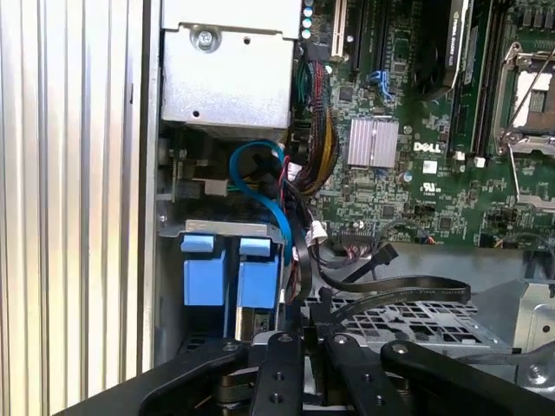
**If I'm looking through this camera, how far away is the perforated grey cage near (408, 317) (inches)? Leave out the unit.**
12.1

**Looking at this photo, what's the depth of point (88, 344) (inches)? Leave out the unit.**
13.8

**Let me know the depth of the motherboard near (408, 165). Use inches. Leave out the unit.**
12.7

**Let me know the depth of point (483, 250). Use inches. Leave out the unit.**
13.7

**What distance is there between the motherboard near (408, 165) and the perforated grey cage near (408, 317) (inches)? Leave out the unit.**
5.5

